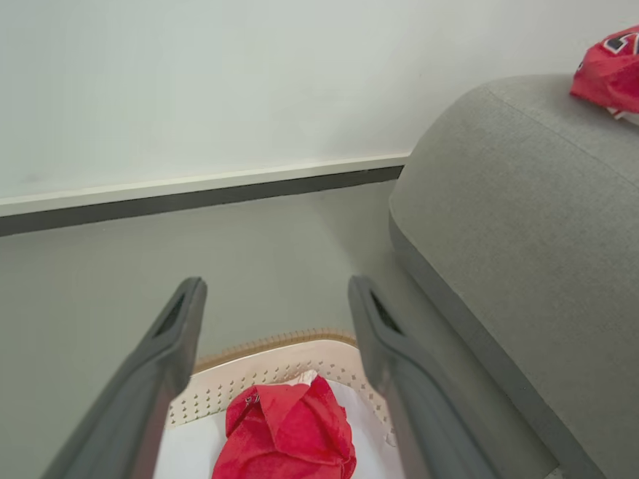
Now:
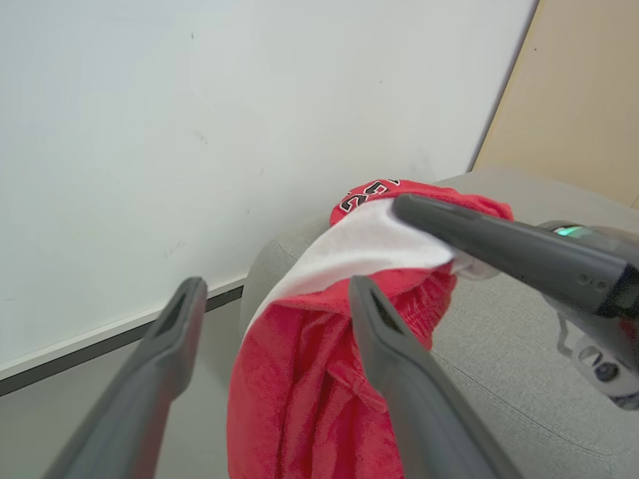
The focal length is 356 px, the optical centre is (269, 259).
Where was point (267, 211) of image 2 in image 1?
[446, 75]
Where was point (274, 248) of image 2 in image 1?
[482, 95]
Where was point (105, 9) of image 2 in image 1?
out of view
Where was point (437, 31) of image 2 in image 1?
out of view
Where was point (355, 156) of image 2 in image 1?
[575, 27]
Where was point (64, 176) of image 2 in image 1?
out of view
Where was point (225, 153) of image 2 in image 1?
out of view
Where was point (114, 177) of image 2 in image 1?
out of view
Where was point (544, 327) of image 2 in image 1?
out of view
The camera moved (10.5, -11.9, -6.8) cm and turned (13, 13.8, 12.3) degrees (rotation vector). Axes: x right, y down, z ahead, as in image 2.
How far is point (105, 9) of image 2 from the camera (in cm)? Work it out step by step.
In image 1: out of view, so can't triangulate
Estimated depth ~ 47.1 cm
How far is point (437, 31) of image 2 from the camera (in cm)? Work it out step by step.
In image 1: out of view, so can't triangulate
Estimated depth ~ 99.2 cm
